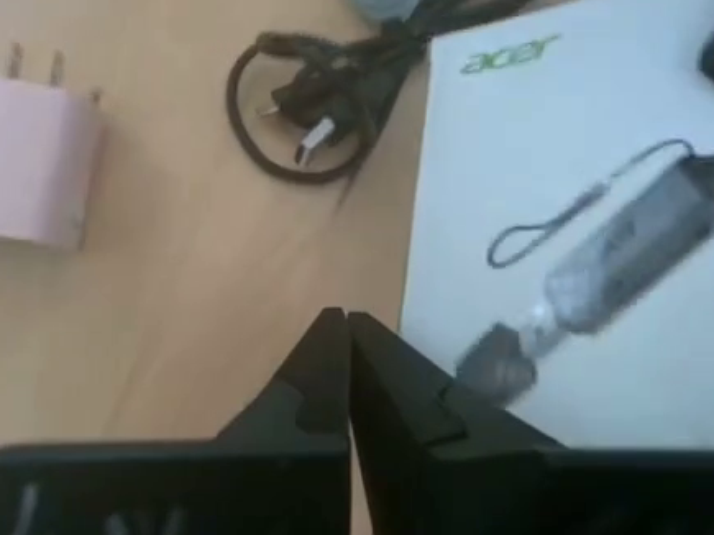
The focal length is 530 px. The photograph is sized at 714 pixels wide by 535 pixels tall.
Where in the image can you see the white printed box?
[493, 178]

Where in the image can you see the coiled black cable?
(337, 86)

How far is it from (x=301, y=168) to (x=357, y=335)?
95 mm

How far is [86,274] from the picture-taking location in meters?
0.158

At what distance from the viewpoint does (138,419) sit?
0.157 m

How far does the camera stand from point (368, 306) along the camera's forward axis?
17.5 centimetres

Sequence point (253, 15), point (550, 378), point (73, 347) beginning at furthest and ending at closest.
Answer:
point (253, 15) → point (73, 347) → point (550, 378)

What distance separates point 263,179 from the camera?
172mm

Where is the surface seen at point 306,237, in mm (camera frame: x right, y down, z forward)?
(-17, -10, 173)

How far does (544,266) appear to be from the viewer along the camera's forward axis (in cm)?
11.8

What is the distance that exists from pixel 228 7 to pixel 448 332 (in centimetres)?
13.3

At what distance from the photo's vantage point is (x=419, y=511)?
6.2 centimetres

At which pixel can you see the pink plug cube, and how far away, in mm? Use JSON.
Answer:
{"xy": [9, 160], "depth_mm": 132}

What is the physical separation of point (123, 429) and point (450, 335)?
0.105m

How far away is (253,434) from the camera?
60 mm

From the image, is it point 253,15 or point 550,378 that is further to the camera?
point 253,15

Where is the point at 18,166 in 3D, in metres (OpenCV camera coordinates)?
(-0.090, -0.027, 0.132)

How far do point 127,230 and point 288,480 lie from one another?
0.478 ft

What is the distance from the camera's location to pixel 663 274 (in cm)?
12.0

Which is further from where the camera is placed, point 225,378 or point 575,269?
point 225,378
